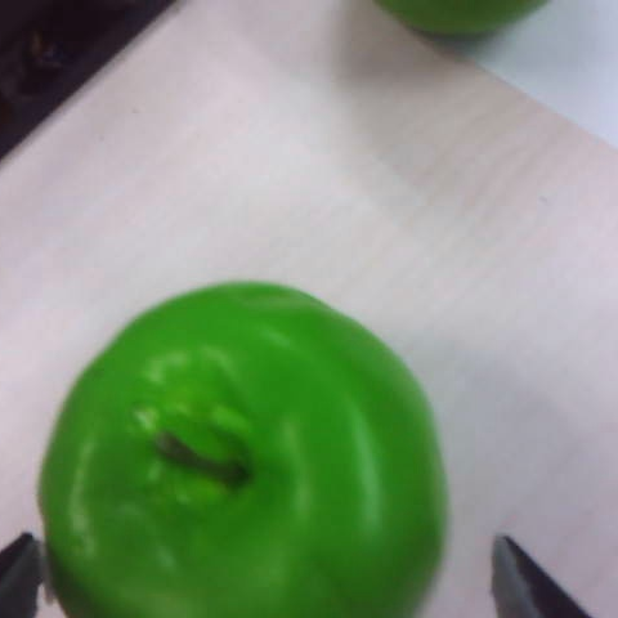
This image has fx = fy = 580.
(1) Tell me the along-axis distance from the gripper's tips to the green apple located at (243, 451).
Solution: 1 cm
